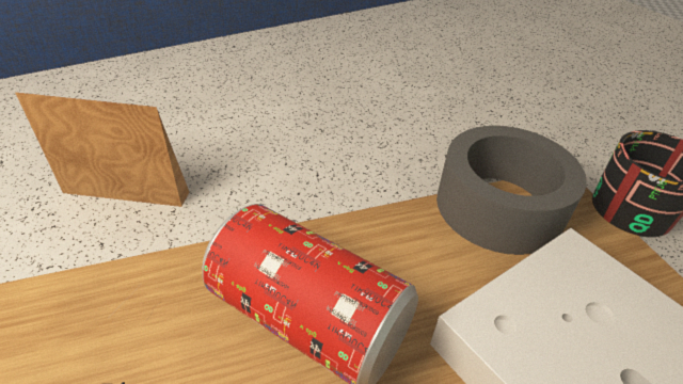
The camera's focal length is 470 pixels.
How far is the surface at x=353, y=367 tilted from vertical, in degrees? 16
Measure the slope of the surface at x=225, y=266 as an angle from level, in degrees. 53
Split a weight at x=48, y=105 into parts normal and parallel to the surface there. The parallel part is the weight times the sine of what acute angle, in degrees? 90
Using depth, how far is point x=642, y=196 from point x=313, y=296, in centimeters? 28
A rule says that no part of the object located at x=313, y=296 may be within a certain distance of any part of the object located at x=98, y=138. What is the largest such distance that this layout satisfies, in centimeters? 9
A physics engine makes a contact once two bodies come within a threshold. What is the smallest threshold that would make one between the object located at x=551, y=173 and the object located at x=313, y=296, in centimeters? 10
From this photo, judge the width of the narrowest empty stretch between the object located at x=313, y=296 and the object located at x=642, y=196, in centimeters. 21
